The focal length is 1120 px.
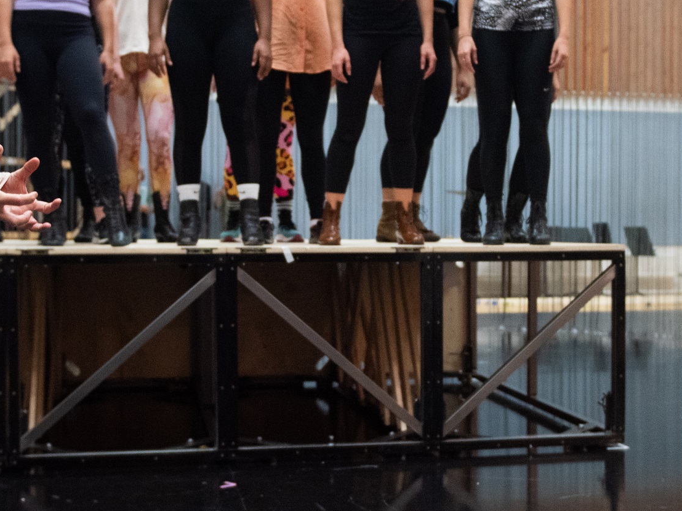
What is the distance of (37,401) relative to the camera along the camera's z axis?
4299 mm

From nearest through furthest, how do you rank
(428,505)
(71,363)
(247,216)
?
(428,505), (247,216), (71,363)

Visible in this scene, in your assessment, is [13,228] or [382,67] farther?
[13,228]

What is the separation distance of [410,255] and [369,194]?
371cm

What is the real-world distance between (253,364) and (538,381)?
1510 mm

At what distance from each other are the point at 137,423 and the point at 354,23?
73.0 inches

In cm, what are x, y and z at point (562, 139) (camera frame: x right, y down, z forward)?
(140, -74, 706)

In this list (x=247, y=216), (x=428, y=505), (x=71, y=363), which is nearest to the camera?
(x=428, y=505)

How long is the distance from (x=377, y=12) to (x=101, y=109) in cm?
107

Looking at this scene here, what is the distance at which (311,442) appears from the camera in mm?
4183

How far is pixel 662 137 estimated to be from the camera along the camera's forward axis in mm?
7222

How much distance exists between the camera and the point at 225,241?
4199 millimetres

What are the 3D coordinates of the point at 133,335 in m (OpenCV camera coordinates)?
(-0.95, 0.37, 5.24)

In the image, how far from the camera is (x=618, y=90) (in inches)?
296

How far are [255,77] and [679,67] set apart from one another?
14.0 feet

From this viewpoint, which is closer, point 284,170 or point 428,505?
point 428,505

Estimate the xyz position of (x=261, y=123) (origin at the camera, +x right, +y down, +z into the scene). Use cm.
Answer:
(-32, -53, 451)

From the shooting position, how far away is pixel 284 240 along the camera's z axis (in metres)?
4.25

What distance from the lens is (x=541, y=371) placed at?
615 centimetres

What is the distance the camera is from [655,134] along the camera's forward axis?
7242 millimetres

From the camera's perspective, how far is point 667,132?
23.7ft

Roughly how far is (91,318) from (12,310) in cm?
140

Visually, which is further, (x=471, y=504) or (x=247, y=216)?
(x=247, y=216)
